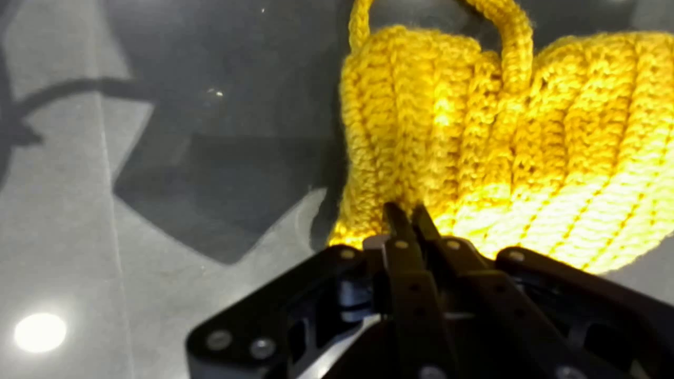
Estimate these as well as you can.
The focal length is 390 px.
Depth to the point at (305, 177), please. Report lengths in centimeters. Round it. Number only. 21
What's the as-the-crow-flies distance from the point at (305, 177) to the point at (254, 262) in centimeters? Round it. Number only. 6
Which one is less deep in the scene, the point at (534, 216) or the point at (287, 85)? point at (534, 216)
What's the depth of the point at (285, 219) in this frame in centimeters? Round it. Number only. 22
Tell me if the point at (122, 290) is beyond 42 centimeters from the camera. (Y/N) N
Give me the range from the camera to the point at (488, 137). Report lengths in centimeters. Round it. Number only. 16
